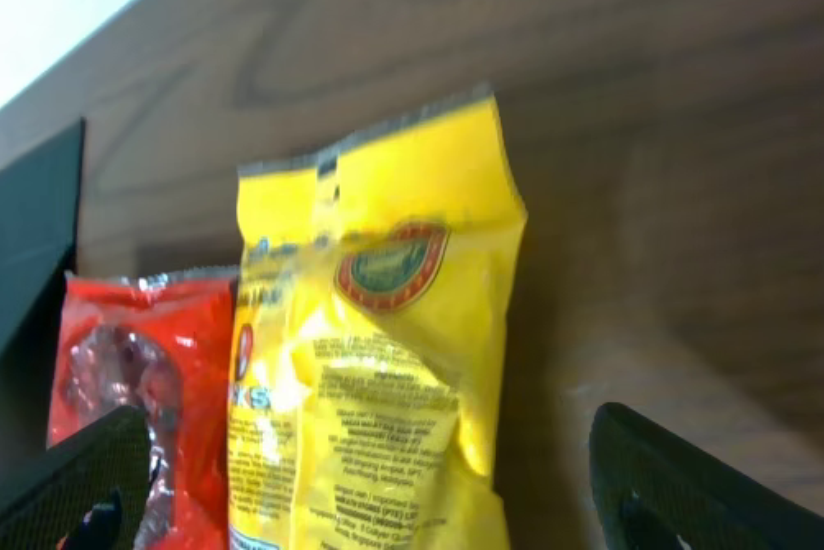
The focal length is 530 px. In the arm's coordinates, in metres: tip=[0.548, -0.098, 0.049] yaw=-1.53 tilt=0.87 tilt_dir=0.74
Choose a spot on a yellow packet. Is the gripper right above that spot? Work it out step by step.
Yellow packet: pixel (384, 220)
Going straight down, the gripper lands at: (427, 433)
Error right in the picture ≈ -0.015 m
Error up in the picture ≈ 0.050 m
Picture right, in the arm's axes = (cos(yaw), sin(yaw)) = (cos(-1.53), sin(-1.53)) = (0.041, -0.999)
Picture up, in the arm's axes = (-sin(yaw), cos(yaw)) = (0.999, 0.041)
Move = error right × picture right + error up × picture up = -0.015 × (0.041, -0.999) + 0.050 × (0.999, 0.041) = (0.049, 0.017) m
Target = tip + move = (0.548, -0.098) + (0.049, 0.017) = (0.597, -0.081) m
Length of the move = √(0.049² + 0.017²) = 0.052 m
Lined up (within 0.02 m)? 0.052 ≥ 0.02, so no
